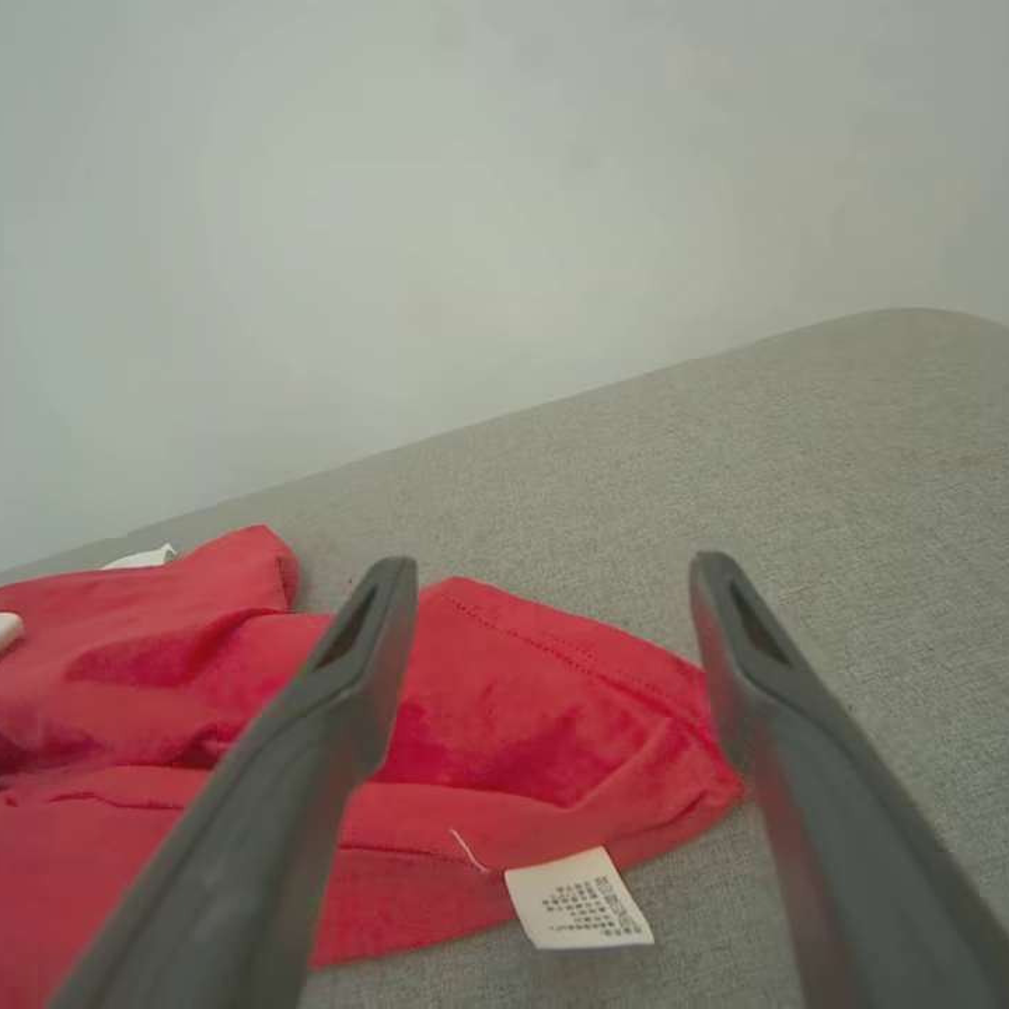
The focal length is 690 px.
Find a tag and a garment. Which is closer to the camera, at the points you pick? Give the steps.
Tag: pixel (578, 898), depth ≈ 17.2 cm
Garment: pixel (522, 715), depth ≈ 20.7 cm
Compare the depths: 17.2 < 20.7
Closer to the camera: tag
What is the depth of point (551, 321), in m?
0.616
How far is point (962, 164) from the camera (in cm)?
58.7
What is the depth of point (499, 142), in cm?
54.5
